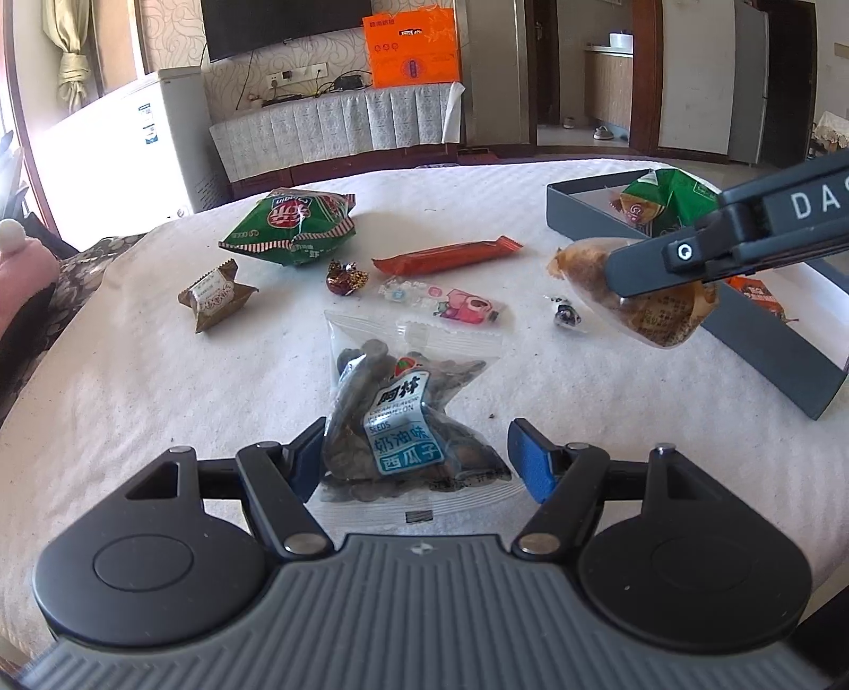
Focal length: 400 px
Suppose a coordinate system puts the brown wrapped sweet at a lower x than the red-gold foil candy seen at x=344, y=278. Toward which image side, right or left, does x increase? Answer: right
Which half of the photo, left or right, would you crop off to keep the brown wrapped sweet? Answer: right
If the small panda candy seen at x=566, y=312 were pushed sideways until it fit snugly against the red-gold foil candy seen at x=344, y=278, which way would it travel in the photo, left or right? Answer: left
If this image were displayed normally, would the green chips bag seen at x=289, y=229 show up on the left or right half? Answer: left
